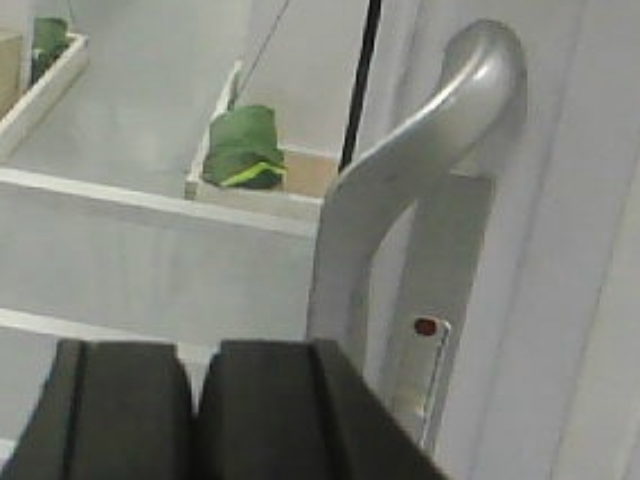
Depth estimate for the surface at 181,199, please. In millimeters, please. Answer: The surface at 181,199 sits about 482 mm away.
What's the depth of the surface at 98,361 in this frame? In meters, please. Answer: Approximately 0.110 m.
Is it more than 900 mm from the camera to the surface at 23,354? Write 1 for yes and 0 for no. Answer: 0
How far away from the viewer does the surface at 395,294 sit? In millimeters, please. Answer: Roughly 450 mm.
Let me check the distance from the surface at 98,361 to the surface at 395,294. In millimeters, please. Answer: Looks like 344 mm.
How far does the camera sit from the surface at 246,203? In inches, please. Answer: I'd say 19.4 in.
